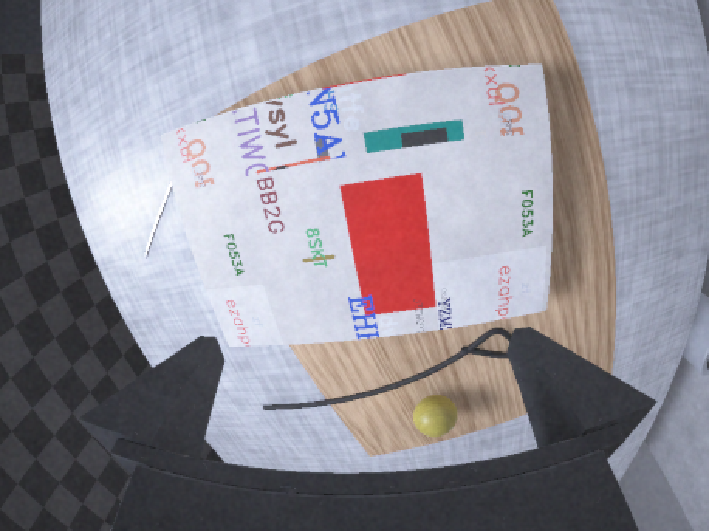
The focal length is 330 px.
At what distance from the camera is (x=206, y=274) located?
0.730 ft

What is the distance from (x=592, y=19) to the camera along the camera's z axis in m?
0.143

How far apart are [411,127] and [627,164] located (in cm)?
18.1

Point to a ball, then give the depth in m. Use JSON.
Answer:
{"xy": [435, 415], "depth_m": 0.255}

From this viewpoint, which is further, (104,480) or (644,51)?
(104,480)

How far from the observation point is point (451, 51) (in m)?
0.169

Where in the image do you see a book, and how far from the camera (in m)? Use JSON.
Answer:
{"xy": [372, 206], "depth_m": 0.191}

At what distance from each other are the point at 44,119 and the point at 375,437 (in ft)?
2.281

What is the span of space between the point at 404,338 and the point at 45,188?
585 millimetres

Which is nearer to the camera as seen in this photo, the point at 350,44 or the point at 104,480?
the point at 350,44

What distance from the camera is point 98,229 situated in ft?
0.818

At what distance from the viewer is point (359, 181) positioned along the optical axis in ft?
0.609

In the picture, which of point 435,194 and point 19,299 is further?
point 19,299

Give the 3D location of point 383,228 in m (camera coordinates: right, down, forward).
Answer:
(0.017, -0.022, 0.196)

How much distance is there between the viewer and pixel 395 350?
0.876 feet

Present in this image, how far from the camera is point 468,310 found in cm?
21.6

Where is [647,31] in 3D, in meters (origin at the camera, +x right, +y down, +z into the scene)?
(0.229, -0.175, 0.135)

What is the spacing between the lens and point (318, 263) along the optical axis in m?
0.210

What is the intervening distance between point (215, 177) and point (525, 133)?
191 millimetres
